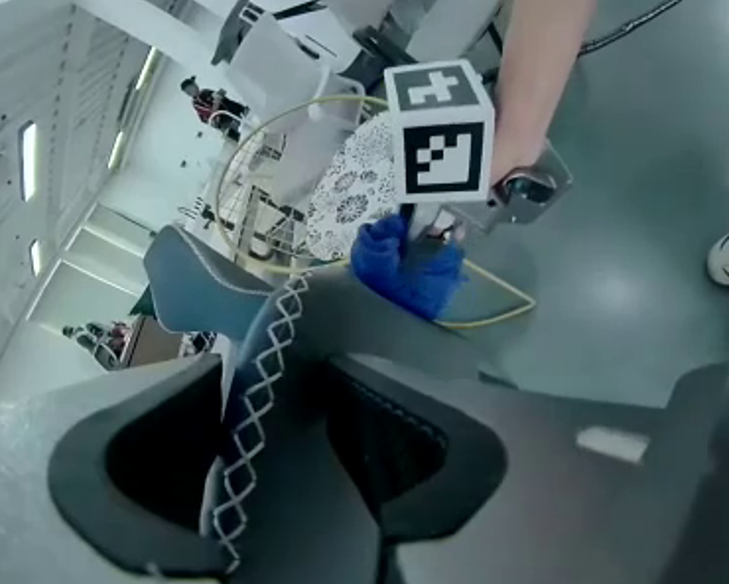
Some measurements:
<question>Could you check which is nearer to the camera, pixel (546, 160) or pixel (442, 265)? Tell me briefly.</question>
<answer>Pixel (546, 160), I think.</answer>
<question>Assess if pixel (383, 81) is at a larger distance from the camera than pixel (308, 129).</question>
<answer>Yes</answer>
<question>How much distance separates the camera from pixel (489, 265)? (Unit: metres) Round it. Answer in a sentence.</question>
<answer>The depth is 0.91 metres.</answer>
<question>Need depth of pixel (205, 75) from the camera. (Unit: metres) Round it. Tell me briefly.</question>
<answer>Approximately 1.67 metres.</answer>
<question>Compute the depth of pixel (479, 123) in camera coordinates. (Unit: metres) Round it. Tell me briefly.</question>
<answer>Estimated at 0.16 metres.</answer>
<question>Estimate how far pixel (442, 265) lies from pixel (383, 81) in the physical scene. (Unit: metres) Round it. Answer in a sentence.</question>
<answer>I'd say 1.87 metres.</answer>
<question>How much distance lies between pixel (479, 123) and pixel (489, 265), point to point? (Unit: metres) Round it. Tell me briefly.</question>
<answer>Close to 0.81 metres.</answer>
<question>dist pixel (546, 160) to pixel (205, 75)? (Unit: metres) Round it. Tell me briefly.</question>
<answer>Roughly 2.51 metres.</answer>
